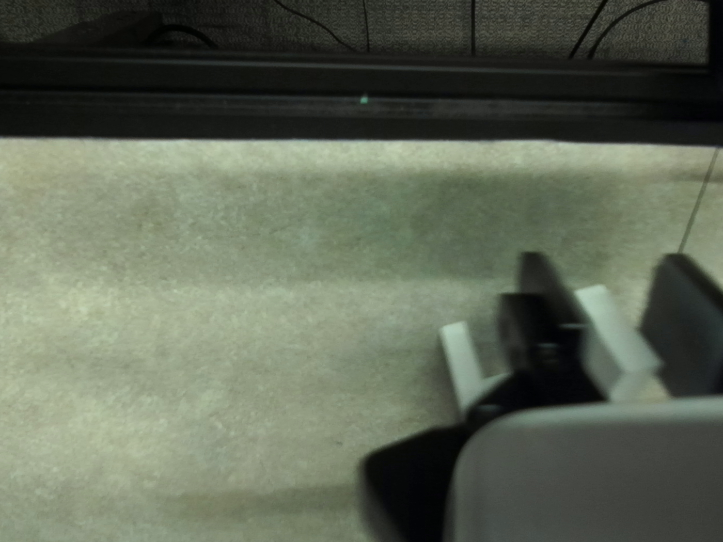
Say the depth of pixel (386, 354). about 7.5 inches
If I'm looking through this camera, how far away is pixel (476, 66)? about 5.8 inches
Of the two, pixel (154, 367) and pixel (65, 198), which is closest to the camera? pixel (65, 198)
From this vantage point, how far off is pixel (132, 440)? about 8.1 inches
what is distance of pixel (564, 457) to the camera about 2.9 inches
